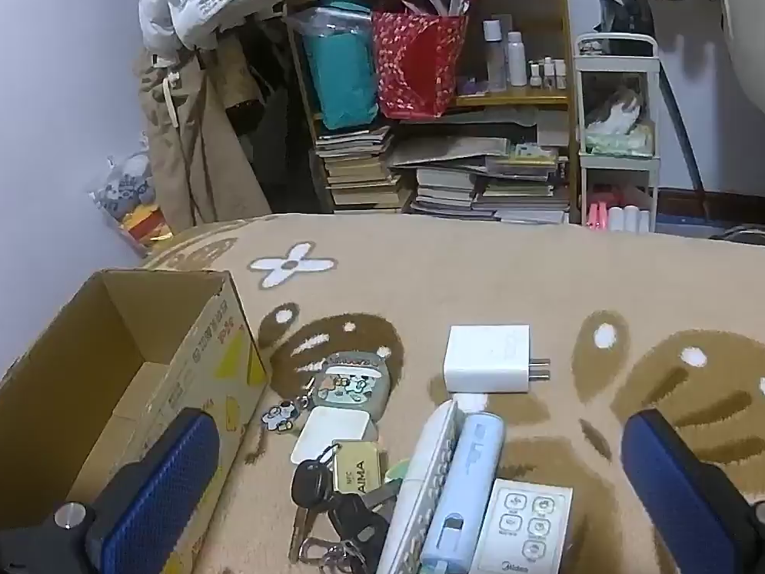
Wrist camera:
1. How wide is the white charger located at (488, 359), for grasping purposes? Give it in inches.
Roughly 2.5 inches.
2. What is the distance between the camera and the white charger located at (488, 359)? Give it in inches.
Roughly 13.3 inches.
